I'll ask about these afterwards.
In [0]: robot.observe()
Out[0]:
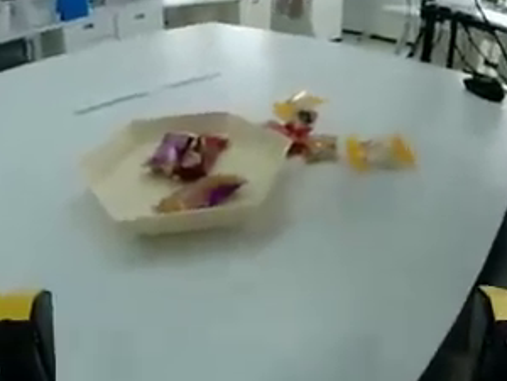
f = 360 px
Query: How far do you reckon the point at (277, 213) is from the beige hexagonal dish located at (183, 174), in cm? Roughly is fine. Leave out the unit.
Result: 10
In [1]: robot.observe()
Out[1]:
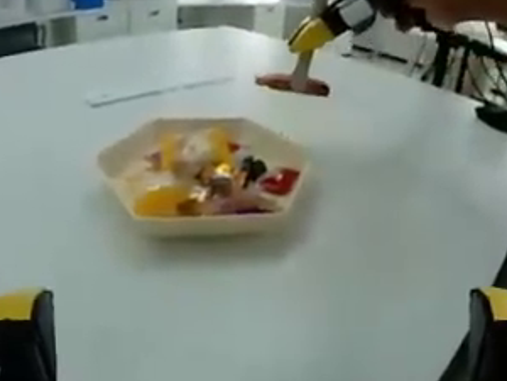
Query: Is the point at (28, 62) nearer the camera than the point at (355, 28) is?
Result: no
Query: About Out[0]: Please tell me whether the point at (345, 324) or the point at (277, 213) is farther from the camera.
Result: point at (277, 213)
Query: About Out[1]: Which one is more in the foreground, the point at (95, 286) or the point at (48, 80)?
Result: point at (95, 286)
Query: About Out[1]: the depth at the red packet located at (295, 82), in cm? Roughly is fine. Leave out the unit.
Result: 39
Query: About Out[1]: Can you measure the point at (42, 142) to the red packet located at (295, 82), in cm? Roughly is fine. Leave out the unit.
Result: 34
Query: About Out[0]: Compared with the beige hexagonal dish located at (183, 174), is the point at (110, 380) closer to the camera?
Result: yes
